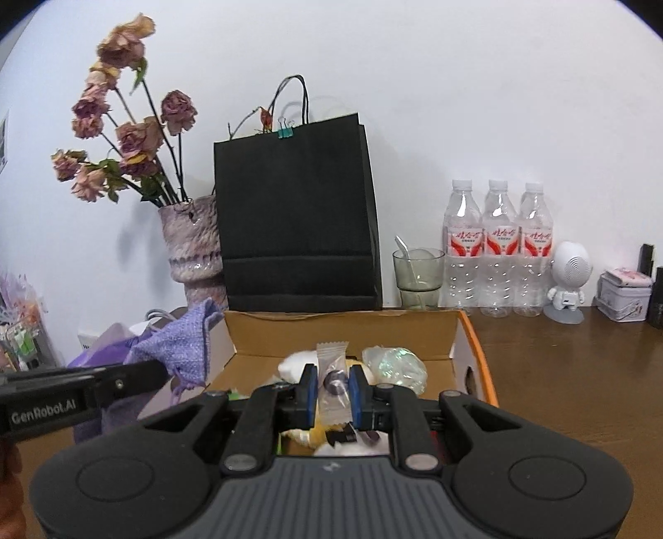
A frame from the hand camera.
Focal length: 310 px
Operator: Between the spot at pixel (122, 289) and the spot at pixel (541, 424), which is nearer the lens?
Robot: The spot at pixel (541, 424)
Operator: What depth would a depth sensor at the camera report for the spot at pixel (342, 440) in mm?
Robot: 237 millimetres
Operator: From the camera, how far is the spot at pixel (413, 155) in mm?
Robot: 462 millimetres
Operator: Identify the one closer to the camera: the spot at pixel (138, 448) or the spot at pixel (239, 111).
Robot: The spot at pixel (138, 448)
